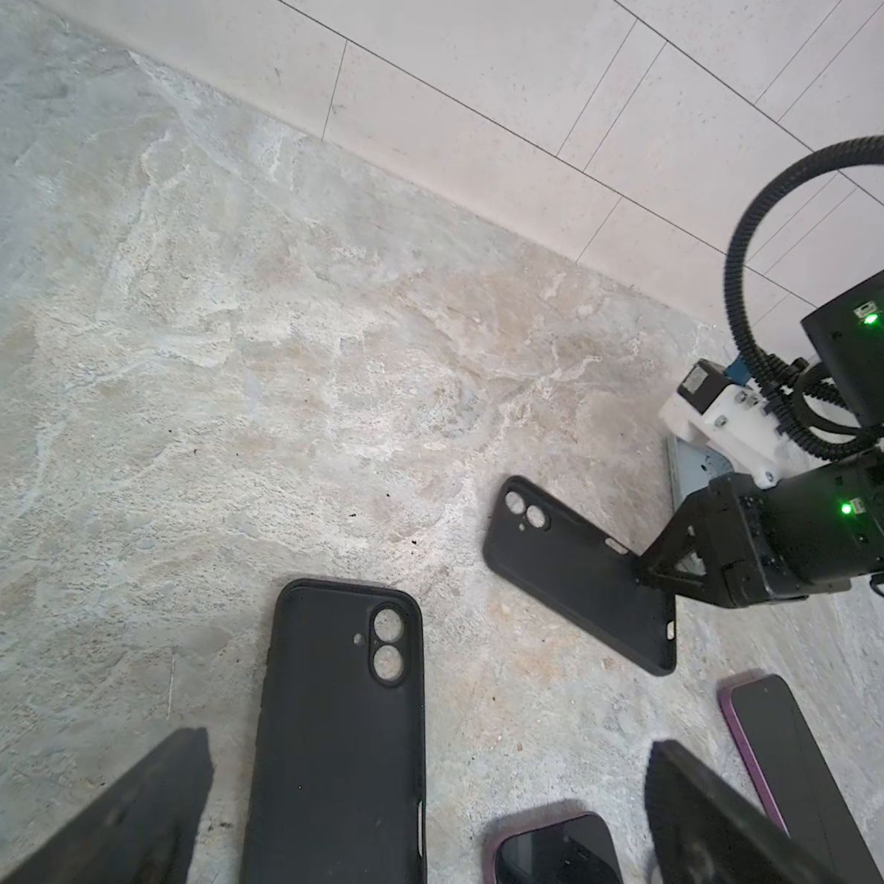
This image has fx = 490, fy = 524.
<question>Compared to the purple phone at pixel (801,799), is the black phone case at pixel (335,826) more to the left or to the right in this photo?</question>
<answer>left</answer>
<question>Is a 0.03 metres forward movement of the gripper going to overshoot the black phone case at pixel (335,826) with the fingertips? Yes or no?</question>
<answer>No.</answer>
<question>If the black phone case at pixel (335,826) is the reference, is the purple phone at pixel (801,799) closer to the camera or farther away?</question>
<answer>farther</answer>
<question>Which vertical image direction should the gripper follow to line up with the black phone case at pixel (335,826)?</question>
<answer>down</answer>
